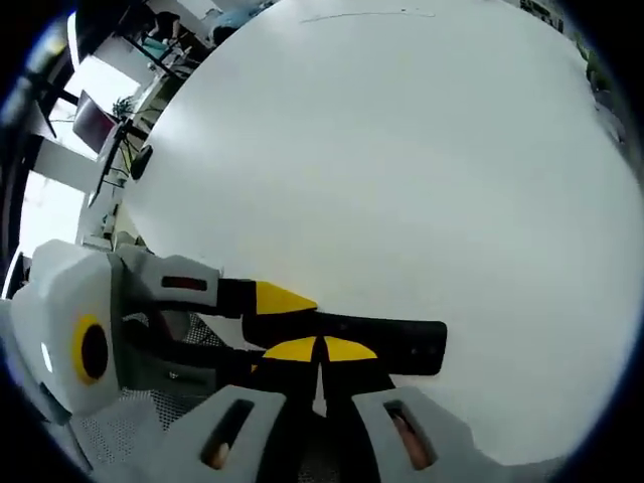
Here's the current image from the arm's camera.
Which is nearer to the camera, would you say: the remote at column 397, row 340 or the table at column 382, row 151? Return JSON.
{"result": "remote"}

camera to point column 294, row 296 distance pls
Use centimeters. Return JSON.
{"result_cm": 13.5}

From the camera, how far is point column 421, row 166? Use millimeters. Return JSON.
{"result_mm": 144}

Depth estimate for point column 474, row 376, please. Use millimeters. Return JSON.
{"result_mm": 98}

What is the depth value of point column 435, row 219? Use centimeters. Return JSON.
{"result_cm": 13.3}

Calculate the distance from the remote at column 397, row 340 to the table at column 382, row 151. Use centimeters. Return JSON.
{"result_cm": 14.2}

